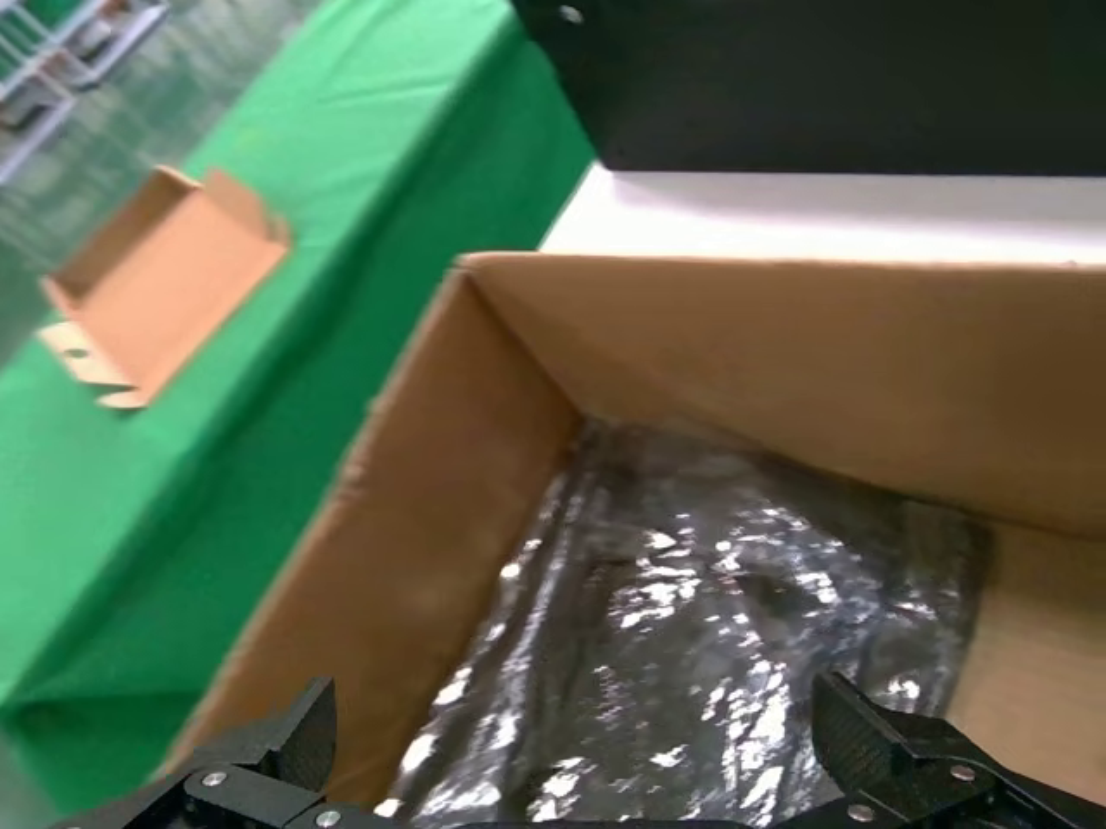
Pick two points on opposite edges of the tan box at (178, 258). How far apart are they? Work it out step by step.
Physical size ≈ 29.6 cm
Edge pixels: (69, 368), (248, 189)
Apparent size = √((248 - 69)² + (368 - 189)²) = 253 px
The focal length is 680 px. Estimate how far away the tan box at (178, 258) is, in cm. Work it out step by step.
Depth = focal length · physical size / apparent size = 680 · 29.6 / 253 = 79.6 cm
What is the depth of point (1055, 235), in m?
0.351
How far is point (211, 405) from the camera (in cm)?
68.8
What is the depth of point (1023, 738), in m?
0.251
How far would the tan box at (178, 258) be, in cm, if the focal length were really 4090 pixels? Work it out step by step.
Depth = focal length · physical size / apparent size = 4090 · 29.6 / 253 = 478.5 cm
